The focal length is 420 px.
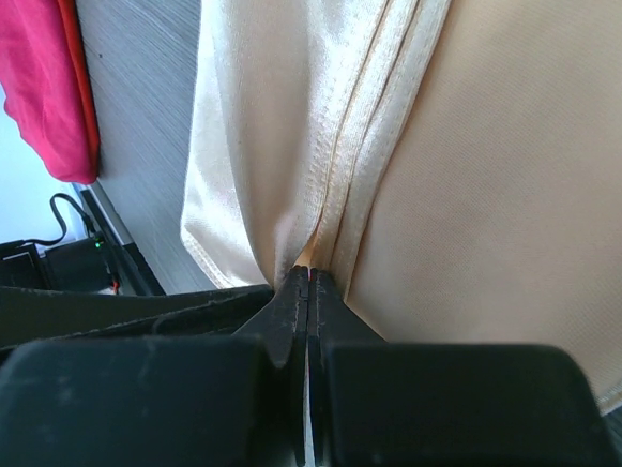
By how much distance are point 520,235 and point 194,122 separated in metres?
0.130

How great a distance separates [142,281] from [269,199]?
0.291 meters

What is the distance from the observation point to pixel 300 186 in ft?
0.440

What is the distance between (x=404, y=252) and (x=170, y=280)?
26.2 cm

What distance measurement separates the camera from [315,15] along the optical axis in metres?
0.111

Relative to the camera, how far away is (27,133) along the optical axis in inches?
17.01

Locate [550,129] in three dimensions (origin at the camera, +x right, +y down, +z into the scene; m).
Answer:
(0.044, -0.019, 0.075)

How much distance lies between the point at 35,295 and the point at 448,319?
99mm

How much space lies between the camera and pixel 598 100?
0.223ft

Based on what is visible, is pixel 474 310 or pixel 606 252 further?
pixel 474 310

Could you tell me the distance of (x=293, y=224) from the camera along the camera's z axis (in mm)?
142

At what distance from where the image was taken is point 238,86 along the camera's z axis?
0.138 m

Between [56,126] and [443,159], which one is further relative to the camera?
[56,126]

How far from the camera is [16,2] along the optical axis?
1.072ft

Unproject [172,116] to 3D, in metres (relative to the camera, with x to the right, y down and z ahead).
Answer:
(-0.074, -0.063, 0.225)

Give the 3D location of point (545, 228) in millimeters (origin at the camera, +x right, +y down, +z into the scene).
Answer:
(46, -1, 81)

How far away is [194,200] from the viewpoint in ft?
0.611

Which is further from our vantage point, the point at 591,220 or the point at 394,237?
the point at 394,237

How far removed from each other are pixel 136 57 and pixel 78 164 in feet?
0.636

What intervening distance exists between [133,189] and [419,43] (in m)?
0.301

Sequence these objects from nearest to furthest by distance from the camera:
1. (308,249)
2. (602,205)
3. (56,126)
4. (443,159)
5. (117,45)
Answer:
1. (602,205)
2. (443,159)
3. (308,249)
4. (117,45)
5. (56,126)

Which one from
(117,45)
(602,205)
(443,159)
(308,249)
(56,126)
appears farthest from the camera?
(56,126)

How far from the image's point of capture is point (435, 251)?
0.103 meters
